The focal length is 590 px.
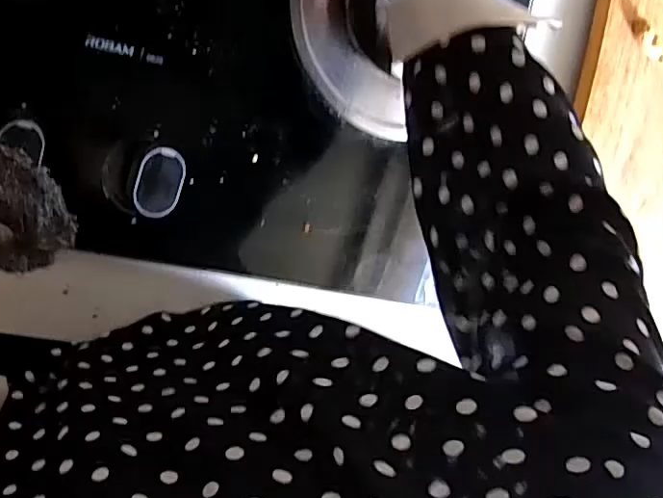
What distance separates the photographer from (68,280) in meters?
0.417

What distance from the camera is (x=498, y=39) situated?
13.42 inches

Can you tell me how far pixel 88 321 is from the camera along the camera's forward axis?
0.431m

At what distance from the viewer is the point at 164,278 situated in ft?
1.480

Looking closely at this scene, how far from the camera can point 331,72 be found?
481 millimetres

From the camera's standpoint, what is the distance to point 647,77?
63.4cm

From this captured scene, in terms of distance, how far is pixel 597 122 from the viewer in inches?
23.82

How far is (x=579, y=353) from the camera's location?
0.851ft

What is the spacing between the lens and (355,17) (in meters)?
0.447
